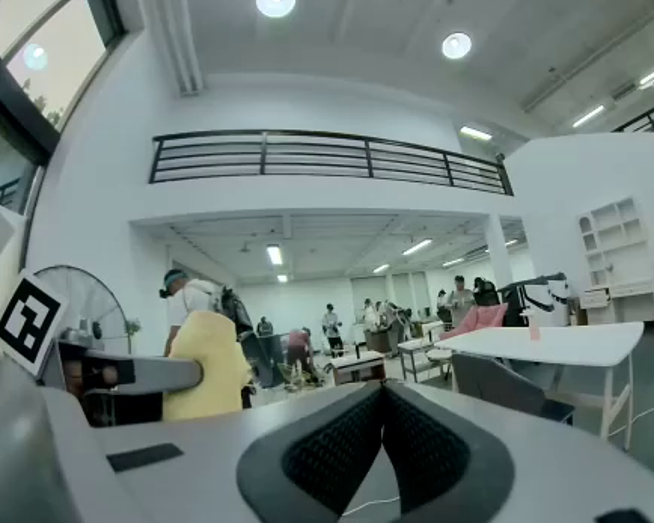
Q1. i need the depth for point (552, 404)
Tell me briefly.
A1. Seen from the camera, point (552, 404) lies at a depth of 61.8 cm.

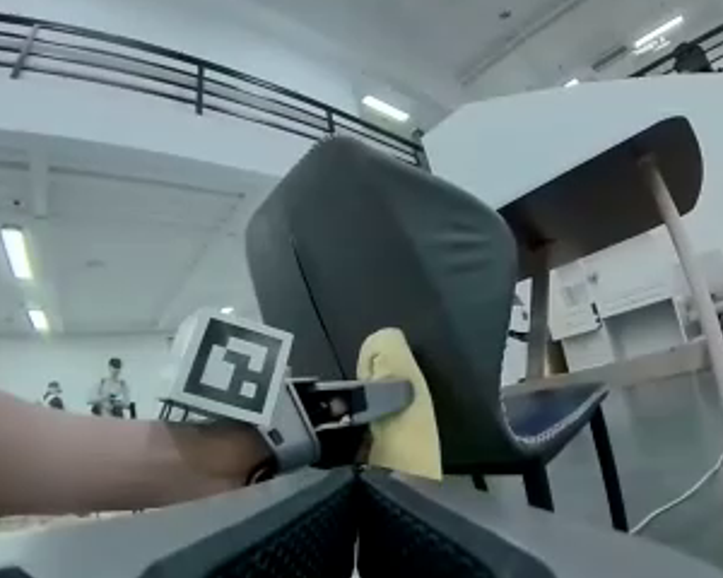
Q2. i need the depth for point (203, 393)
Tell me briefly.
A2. Seen from the camera, point (203, 393) lies at a depth of 21.6 cm.

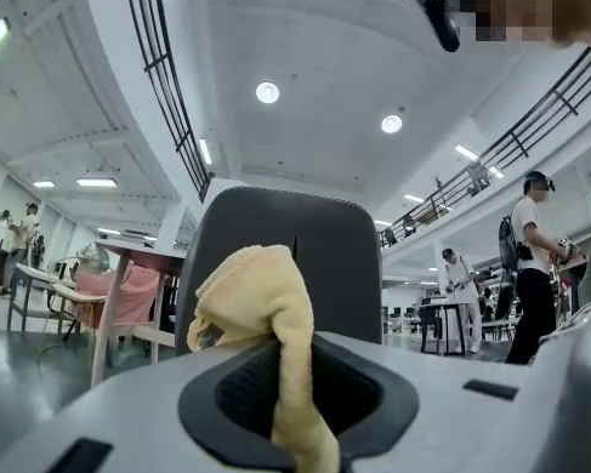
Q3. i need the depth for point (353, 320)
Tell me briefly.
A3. Seen from the camera, point (353, 320) lies at a depth of 31.1 cm.

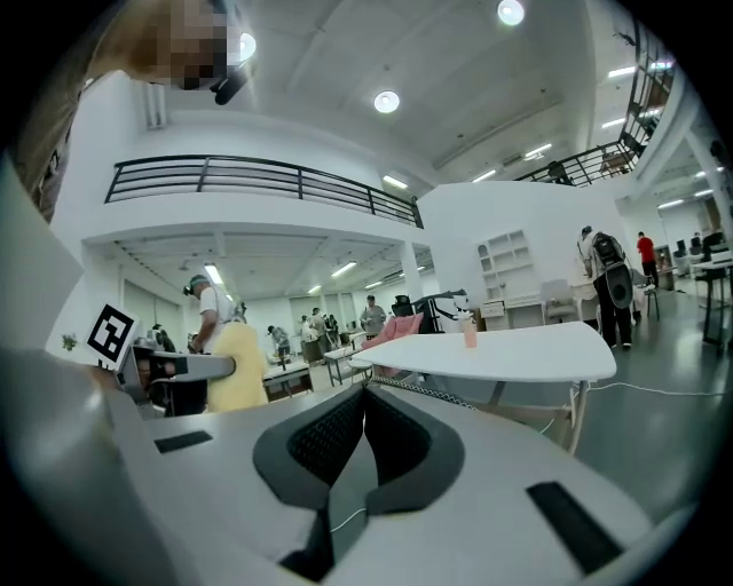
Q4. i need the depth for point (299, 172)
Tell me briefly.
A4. Seen from the camera, point (299, 172) lies at a depth of 249.9 cm.

